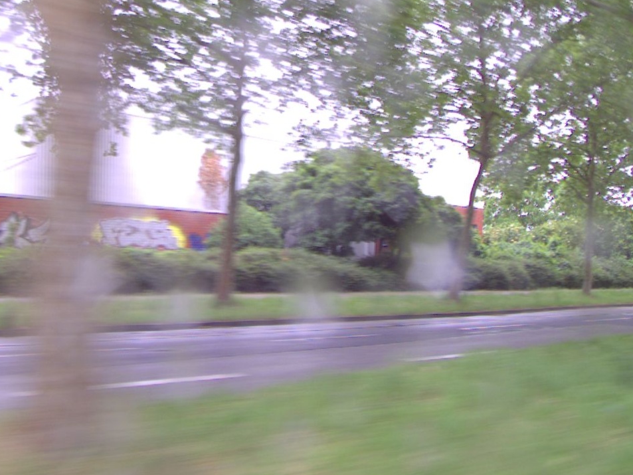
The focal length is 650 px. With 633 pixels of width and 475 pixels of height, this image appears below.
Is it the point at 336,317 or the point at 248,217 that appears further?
the point at 248,217

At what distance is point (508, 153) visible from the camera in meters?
32.2

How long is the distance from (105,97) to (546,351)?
783 centimetres

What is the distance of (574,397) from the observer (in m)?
6.16

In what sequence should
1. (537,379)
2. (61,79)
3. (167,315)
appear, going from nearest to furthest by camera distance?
(61,79) → (537,379) → (167,315)

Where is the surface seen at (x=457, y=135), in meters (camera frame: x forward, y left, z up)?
(26.62, -5.41, 3.83)

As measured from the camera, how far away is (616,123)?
3512 centimetres

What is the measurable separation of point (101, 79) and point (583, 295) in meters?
29.7

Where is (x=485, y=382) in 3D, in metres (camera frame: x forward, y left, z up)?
(6.84, -1.69, -1.42)

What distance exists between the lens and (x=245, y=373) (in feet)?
28.4

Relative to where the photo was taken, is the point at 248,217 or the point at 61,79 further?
the point at 248,217

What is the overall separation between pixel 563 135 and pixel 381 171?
46.9ft

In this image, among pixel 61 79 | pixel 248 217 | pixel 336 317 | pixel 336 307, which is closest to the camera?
pixel 61 79

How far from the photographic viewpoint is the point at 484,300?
83.3 feet

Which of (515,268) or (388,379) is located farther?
(515,268)

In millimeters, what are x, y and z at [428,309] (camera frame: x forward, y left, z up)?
(22331, -3660, -2339)

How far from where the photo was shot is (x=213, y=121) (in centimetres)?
2022

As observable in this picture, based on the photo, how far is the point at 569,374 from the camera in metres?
7.57

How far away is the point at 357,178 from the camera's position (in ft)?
115

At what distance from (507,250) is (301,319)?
29.3m

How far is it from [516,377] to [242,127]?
570 inches

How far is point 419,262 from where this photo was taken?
37.2 meters

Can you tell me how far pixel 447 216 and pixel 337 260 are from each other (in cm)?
1081
